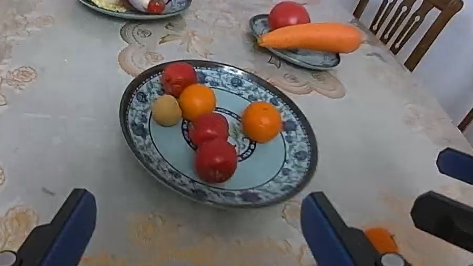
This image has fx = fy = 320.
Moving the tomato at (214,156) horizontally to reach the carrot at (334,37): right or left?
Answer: right
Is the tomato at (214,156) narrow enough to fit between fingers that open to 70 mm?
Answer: yep
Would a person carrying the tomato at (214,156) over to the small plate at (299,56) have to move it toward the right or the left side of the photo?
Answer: right
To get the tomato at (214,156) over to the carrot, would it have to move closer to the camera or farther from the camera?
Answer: farther
